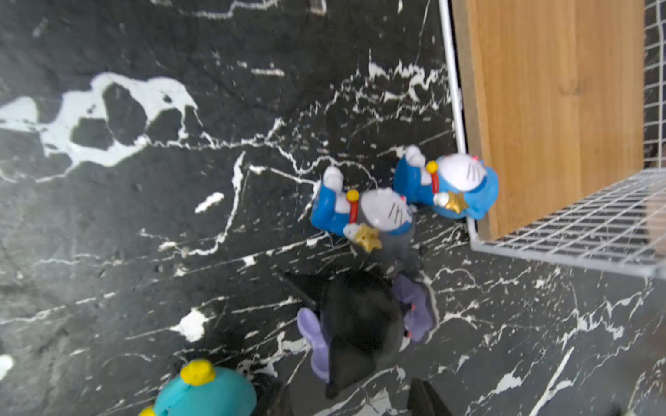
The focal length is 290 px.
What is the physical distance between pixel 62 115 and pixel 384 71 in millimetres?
119

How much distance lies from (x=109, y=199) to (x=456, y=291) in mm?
167

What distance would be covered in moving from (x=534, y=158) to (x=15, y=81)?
224 mm

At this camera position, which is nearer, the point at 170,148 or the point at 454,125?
the point at 170,148

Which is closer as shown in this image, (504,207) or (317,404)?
(317,404)

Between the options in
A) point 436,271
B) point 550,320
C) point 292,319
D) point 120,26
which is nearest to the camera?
point 120,26

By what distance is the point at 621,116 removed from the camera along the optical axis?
8.16 inches

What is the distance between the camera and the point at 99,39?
0.325 feet

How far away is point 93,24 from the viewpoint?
9.8 centimetres

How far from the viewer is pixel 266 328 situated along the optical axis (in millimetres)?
122

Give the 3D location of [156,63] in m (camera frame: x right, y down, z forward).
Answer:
(-0.058, -0.044, 0.105)

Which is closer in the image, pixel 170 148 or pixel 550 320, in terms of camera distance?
pixel 170 148

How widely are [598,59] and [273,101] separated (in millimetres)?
219

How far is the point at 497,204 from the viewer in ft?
0.514

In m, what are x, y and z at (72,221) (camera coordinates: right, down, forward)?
(-0.081, 0.004, 0.097)

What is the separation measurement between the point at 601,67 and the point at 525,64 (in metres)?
0.081

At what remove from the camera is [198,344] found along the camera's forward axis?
112 mm

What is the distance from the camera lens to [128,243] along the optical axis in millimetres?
103

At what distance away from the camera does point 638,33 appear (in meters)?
0.210

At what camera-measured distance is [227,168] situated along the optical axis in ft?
0.375

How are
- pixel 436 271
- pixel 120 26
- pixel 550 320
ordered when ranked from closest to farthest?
pixel 120 26 < pixel 436 271 < pixel 550 320

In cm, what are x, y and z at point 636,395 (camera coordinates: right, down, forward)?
(33.1, 19.0, 28.2)

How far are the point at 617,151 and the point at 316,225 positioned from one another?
0.240 metres
